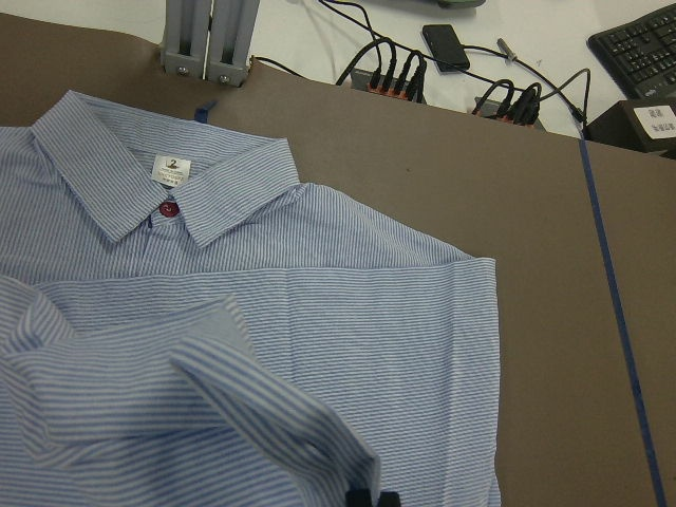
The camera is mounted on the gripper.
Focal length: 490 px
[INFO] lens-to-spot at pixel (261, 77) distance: 42.8 centimetres.
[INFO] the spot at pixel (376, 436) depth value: 35.0 centimetres.
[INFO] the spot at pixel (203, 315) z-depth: 23.8 centimetres.
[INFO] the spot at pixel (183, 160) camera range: 37.9 centimetres.
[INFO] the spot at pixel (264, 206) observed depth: 38.3 centimetres.
